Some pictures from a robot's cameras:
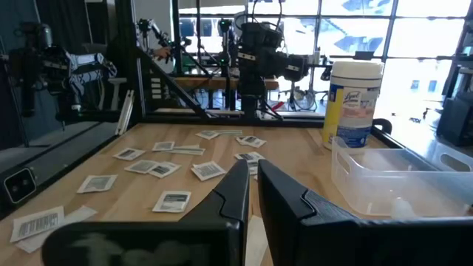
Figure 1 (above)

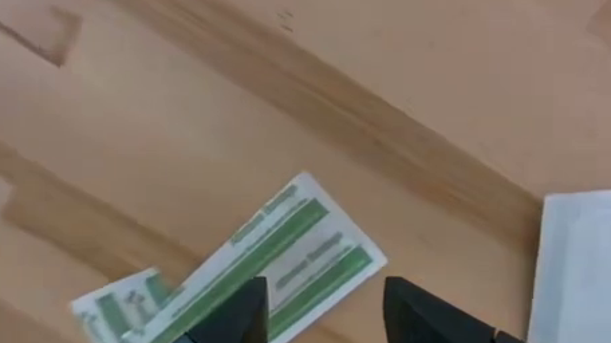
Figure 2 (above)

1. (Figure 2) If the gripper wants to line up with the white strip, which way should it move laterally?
right
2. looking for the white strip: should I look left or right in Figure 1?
left
